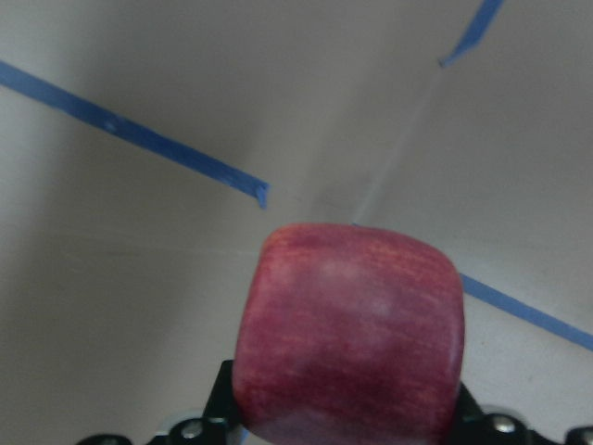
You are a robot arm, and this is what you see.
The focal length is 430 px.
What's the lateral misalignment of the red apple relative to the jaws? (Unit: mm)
2 right
